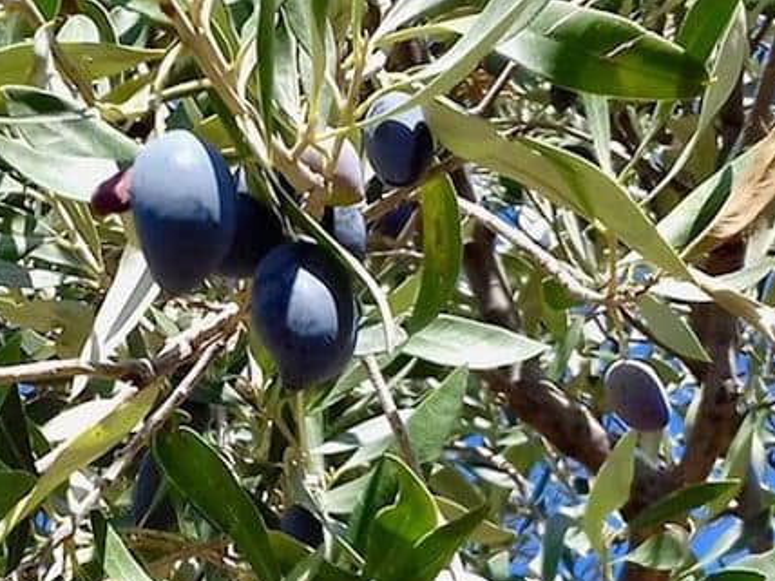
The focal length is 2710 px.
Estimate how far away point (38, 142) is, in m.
0.384
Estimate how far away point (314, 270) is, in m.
0.368
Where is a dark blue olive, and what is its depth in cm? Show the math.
Pixel: (181, 209)
Edge pixels: (178, 131), (185, 292)
Size in pixels = √((185 − 178)² + (292 − 131)²) = 161 px
Actual size ≈ 2.1 cm
Depth = focal length × actual size ÷ size in pixels = 2710 × 2.1 ÷ 161 = 35.3 cm
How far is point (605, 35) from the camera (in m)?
0.400
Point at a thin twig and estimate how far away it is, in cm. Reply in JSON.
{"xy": [66, 366], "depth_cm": 39.5}
